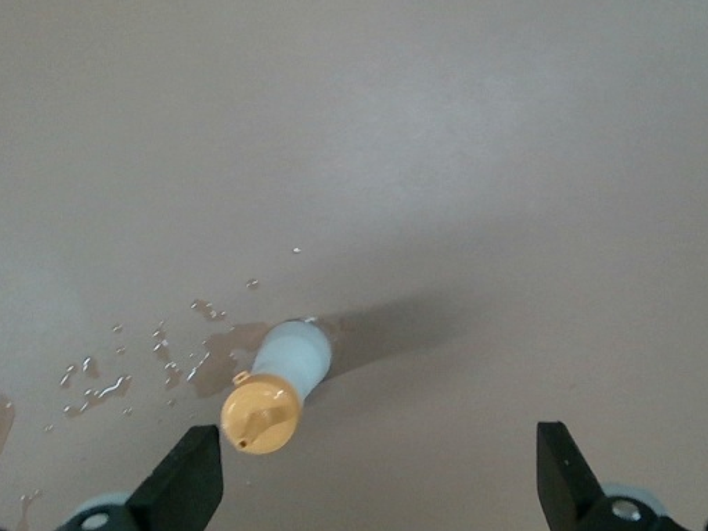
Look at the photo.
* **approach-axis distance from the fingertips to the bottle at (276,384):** 21.1 cm.
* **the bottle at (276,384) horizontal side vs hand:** Left.
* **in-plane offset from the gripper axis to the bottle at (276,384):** Left 8.7 cm, down 7.1 cm.
